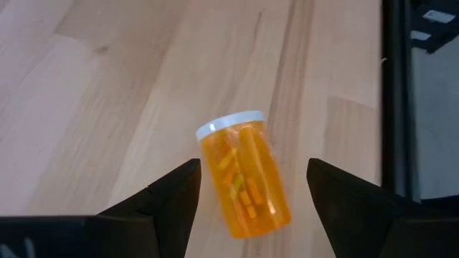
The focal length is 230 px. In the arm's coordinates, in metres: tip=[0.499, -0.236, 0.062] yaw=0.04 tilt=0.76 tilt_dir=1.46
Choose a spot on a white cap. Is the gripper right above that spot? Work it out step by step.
White cap: at (251, 115)
Where the gripper would land: (244, 180)
Offset right in the picture ≈ 0.002 m
Offset up in the picture ≈ 0.034 m
Picture right, in the arm's axes = (cos(yaw), sin(yaw)) = (cos(0.04), sin(0.04)) = (0.999, 0.040)
Picture up, in the arm's axes = (-sin(yaw), cos(yaw)) = (-0.040, 0.999)
Move = offset right · picture right + offset up · picture up = 0.002 · (0.999, 0.040) + 0.034 · (-0.040, 0.999) = (0.001, 0.034) m
New position = tip + move = (0.499, -0.236) + (0.001, 0.034) = (0.500, -0.202) m
Length of the move = √(0.001² + 0.034²) = 0.034 m
Lined up (within 0.02 m)? 0.034 ≥ 0.02, so no
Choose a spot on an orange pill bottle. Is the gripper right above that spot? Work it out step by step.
Orange pill bottle: at (232, 136)
Where the gripper would land: (244, 180)
Offset right in the picture ≈ -0.008 m
Offset up in the picture ≈ 0.023 m
Picture right, in the arm's axes = (cos(yaw), sin(yaw)) = (cos(0.04), sin(0.04)) = (0.999, 0.040)
Picture up, in the arm's axes = (-sin(yaw), cos(yaw)) = (-0.040, 0.999)
Move = offset right · picture right + offset up · picture up = -0.008 · (0.999, 0.040) + 0.023 · (-0.040, 0.999) = (-0.009, 0.023) m
New position = tip + move = (0.499, -0.236) + (-0.009, 0.023) = (0.490, -0.213) m
Length of the move = √((-0.009)² + 0.023²) = 0.025 m
Lined up (within 0.02 m)? 0.025 ≥ 0.02, so no
